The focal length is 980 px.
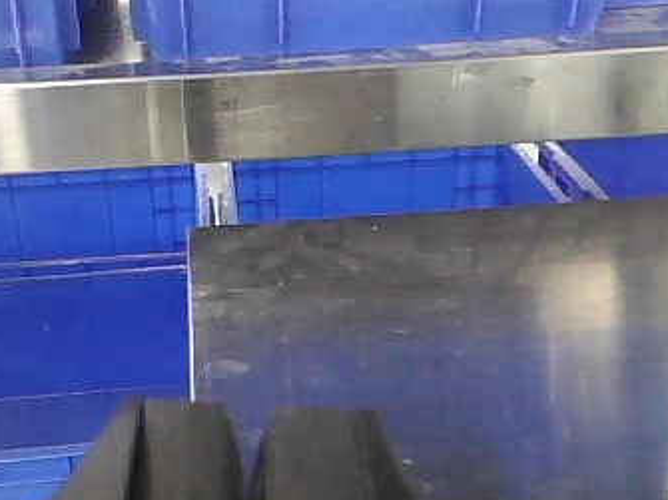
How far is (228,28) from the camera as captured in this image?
0.651m

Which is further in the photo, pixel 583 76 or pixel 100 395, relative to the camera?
pixel 100 395

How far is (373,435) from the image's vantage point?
0.349ft

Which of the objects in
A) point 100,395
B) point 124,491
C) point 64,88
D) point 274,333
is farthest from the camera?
point 100,395

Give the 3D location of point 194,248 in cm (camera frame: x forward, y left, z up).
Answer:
(60.7, 8.7, 0.1)

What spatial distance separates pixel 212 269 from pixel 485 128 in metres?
0.196

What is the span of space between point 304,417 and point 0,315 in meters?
1.082

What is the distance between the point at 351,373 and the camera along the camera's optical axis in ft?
1.610

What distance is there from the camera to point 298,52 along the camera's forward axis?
65.8 cm

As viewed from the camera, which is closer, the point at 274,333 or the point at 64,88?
the point at 274,333

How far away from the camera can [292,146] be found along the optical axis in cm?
62.3

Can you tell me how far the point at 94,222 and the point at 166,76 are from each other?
911 mm

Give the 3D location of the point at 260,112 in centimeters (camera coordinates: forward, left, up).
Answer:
(60.9, 4.6, 8.5)

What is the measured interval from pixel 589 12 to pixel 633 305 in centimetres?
23.3

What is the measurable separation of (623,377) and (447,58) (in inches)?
9.06

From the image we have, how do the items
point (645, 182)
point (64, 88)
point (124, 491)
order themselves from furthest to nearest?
1. point (645, 182)
2. point (64, 88)
3. point (124, 491)

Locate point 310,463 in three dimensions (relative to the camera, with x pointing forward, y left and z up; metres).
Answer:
(0.099, 0.002, -0.022)

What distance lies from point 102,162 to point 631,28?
36.6 cm

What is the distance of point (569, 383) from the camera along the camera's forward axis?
48.7 cm

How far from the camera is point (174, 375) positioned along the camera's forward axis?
119.0 centimetres

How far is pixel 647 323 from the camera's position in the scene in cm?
53.7

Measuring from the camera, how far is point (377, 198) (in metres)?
1.527

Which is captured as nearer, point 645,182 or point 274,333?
point 274,333
